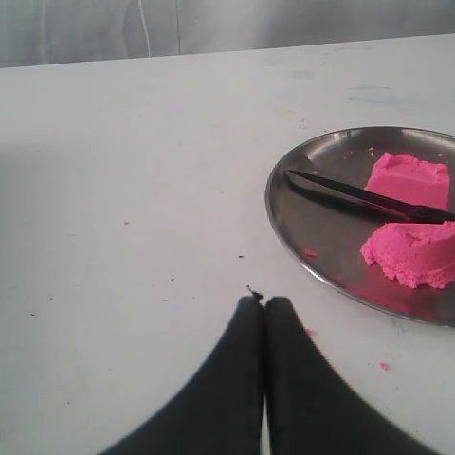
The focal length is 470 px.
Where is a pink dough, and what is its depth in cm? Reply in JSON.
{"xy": [408, 179], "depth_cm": 39.5}
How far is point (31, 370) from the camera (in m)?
0.272
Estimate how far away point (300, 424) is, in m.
0.066
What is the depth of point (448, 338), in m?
0.304
